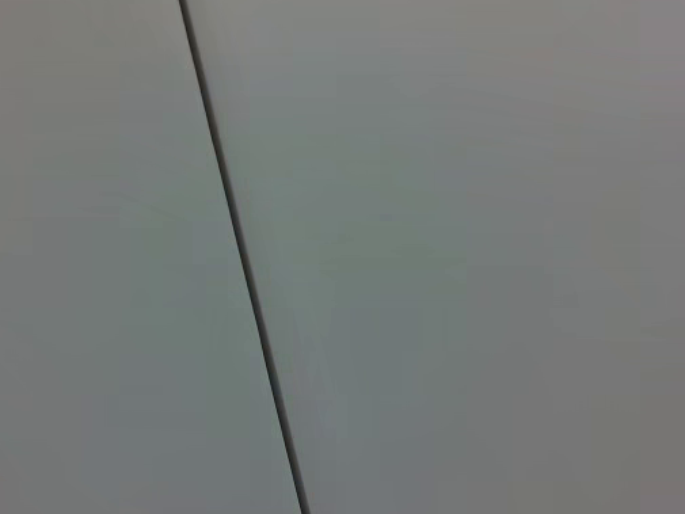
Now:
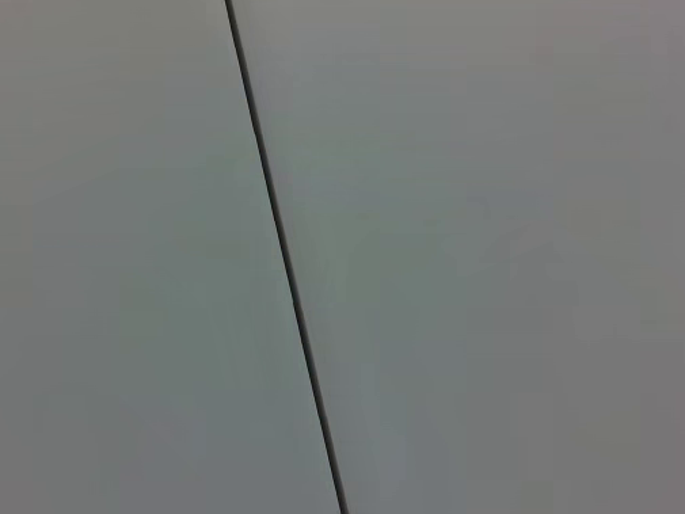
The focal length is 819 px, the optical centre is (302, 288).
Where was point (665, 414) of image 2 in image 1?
[657, 459]
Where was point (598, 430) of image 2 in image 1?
[591, 479]
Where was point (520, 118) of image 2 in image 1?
[498, 142]
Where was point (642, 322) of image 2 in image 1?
[630, 360]
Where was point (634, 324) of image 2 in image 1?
[622, 363]
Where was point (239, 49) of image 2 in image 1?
[194, 58]
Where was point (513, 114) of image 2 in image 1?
[491, 137]
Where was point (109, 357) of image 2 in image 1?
[47, 412]
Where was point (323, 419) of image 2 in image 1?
[296, 477]
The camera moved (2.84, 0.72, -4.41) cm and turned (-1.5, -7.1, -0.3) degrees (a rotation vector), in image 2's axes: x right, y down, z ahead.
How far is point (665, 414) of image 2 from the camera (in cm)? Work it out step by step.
Match in image 1: (657, 459)
Lens distortion: small
Without the rotation = (657, 459) rotated by (1.5, 7.1, 0.3) degrees = (782, 449)
Shift in x = 782 - 665 = 117 px
Pixels from centre = 782 - 302 = 480 px
Depth = (focal length × move right - pixels from centre × move ahead) / shift = (819 × 2.84 - 480 × (-4.41)) / 117 = (2325.96 - (-2116.8)) / 117 = 4442.76 / 117 = 38.0 cm
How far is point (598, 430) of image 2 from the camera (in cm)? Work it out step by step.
Match in image 1: (591, 479)
Lens distortion: small
Without the rotation = (591, 479) rotated by (1.5, 7.1, 0.3) degrees = (708, 468)
Shift in x = 708 - 598 = 110 px
Pixels from centre = 708 - 302 = 406 px
Depth = (focal length × move right - pixels from centre × move ahead) / shift = (819 × 2.84 - 406 × (-4.41)) / 110 = (2325.96 - (-1790.46)) / 110 = 4116.42 / 110 = 37.4 cm
